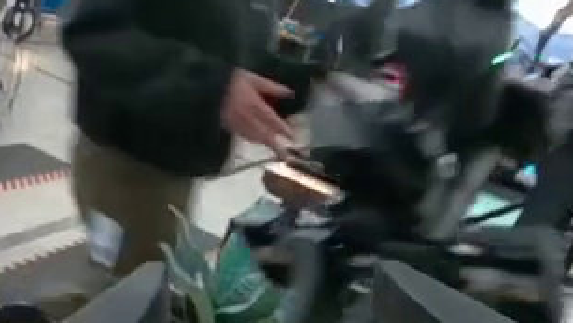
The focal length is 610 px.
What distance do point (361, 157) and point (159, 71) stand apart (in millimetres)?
679

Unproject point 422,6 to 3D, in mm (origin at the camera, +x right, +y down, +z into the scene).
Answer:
(76, -87, 356)

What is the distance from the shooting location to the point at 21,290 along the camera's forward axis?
2.217 m

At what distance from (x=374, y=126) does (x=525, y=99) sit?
122 mm

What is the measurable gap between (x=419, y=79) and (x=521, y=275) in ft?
0.386

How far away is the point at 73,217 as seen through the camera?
2.974 m

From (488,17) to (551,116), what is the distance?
85 mm

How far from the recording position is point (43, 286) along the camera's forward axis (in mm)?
2288

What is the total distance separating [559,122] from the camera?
0.410 meters

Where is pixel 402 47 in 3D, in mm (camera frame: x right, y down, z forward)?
(63, -64, 351)

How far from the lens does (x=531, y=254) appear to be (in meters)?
0.292

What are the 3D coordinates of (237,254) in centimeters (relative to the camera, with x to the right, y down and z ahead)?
(-5.0, 9.4, 60.6)

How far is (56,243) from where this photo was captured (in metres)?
2.666

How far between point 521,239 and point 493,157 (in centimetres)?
9.6

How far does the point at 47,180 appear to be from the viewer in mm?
3307

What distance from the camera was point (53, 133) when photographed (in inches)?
161.41

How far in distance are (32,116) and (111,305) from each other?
4.594 metres

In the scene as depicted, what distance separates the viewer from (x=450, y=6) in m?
0.353
